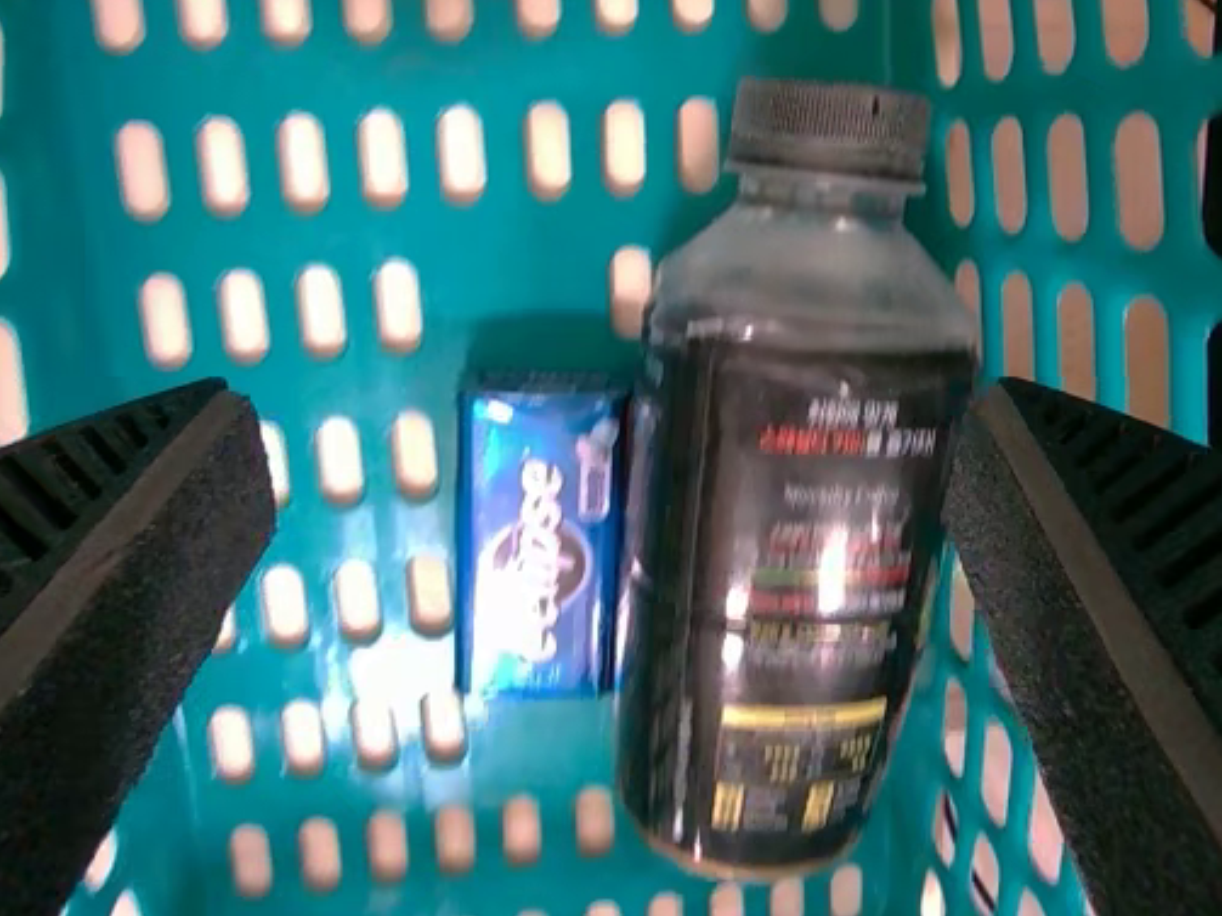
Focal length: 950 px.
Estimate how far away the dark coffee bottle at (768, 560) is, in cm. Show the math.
True size ≈ 16.2 cm
Edge pixels: (708, 874), (860, 86)
Size in pixels = √((860 - 708)² + (874 - 86)²) = 803 px
Depth = focal length × true size / size in pixels = 950 × 16.2 / 803 = 19.2 cm
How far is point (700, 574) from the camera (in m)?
0.183
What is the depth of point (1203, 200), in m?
0.148
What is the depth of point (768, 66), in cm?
22.8
